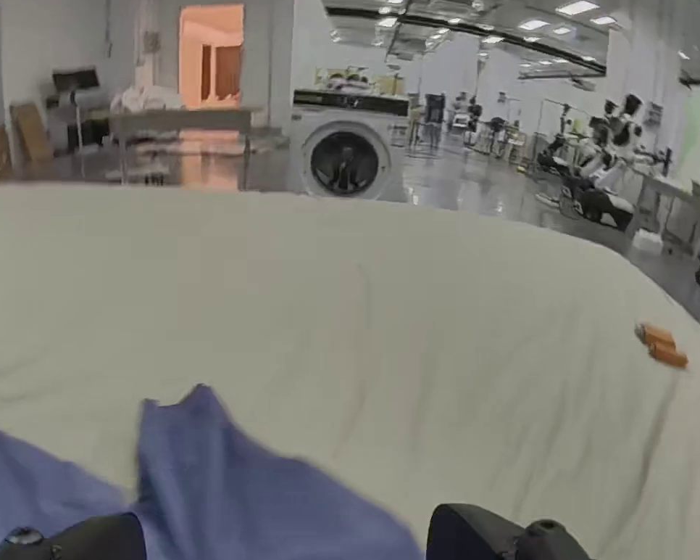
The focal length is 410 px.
Please tell me the depth of the spot at (109, 25) as seen from the camera. Measure in inches. No need to be exact. Tell me briefly. 204 inches, roughly.
Checking: how far is the spot at (296, 217) from the spot at (109, 25)? Measure in inches. No need to be exact. Answer in a sentence. I'd say 278 inches.
Is the spot at (202, 428) more than 23 inches from where the picture was taken? Reply YES or NO. NO
I need to know: is the spot at (286, 280) nearer the camera than the spot at (296, 217) is? Reply YES or NO. YES
Does the spot at (22, 114) or the spot at (313, 541) sit farther from the camera? Answer in a sentence. The spot at (22, 114) is more distant.
